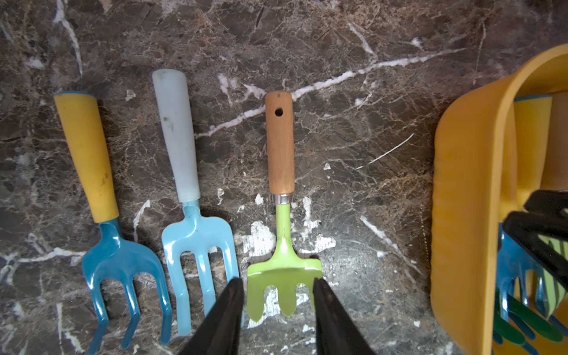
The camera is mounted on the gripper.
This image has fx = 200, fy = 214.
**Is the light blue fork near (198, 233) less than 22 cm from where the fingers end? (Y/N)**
Y.

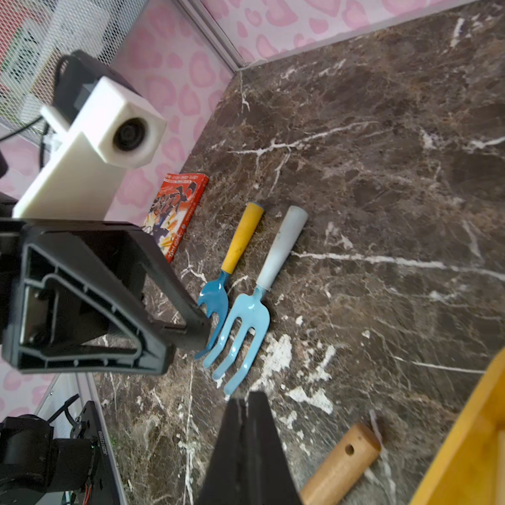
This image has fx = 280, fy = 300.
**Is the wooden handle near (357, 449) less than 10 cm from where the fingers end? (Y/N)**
N.

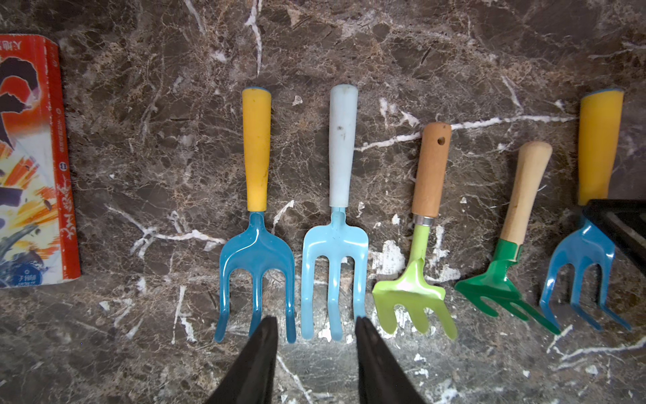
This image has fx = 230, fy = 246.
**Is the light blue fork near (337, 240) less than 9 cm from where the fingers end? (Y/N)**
N.

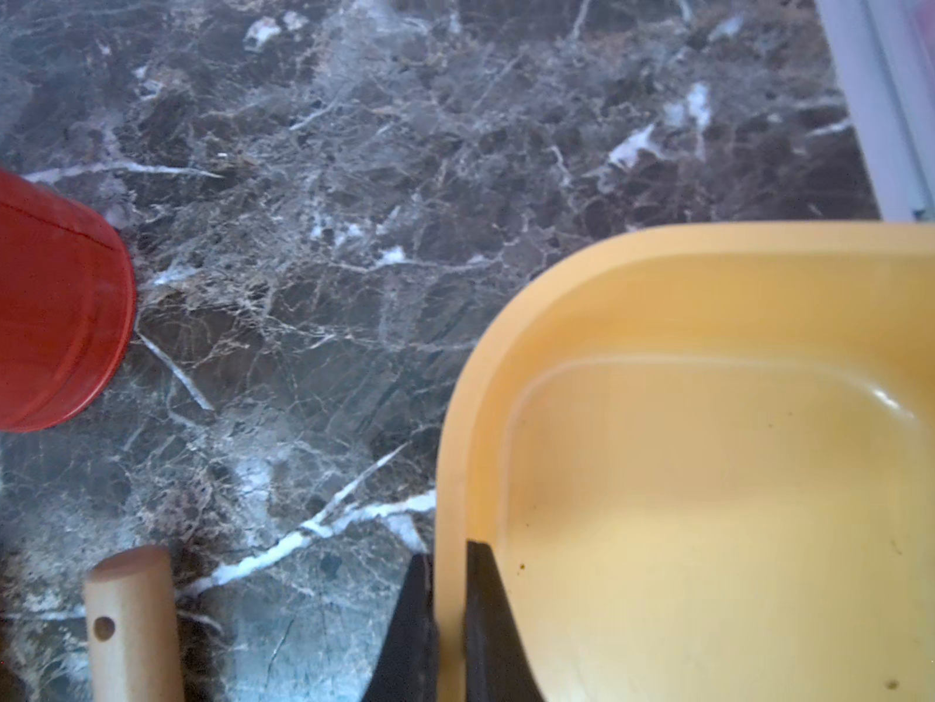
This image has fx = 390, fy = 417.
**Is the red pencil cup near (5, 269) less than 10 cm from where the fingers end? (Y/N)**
N.

